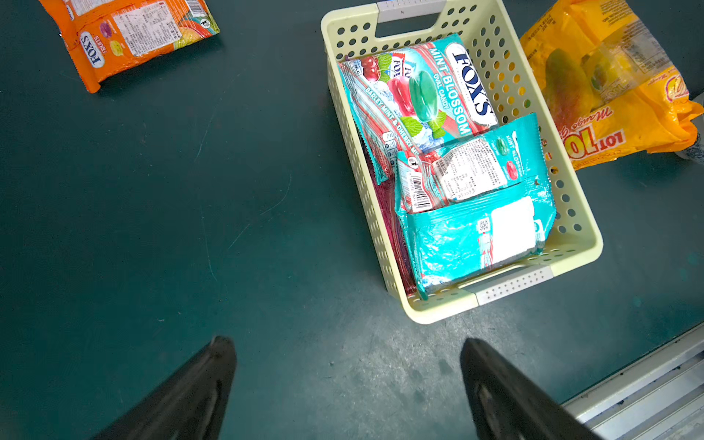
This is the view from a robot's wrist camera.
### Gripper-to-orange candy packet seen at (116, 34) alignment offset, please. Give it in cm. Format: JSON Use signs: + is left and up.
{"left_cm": 26.6, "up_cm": 13.2}

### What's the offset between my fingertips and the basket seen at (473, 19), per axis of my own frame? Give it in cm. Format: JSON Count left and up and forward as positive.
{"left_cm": -15.2, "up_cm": 14.9, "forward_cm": 30.3}

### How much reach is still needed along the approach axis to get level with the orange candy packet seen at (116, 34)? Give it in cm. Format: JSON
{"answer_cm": 27.6}

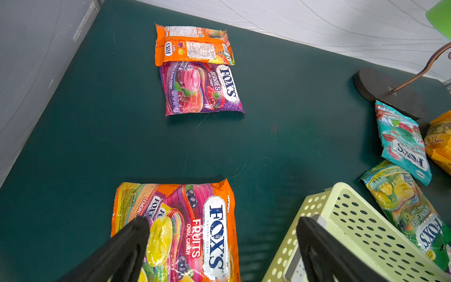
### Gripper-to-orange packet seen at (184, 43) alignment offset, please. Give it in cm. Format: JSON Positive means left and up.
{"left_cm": 8.2, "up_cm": 10.1}

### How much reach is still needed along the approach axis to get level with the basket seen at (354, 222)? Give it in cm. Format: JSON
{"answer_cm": 10.0}

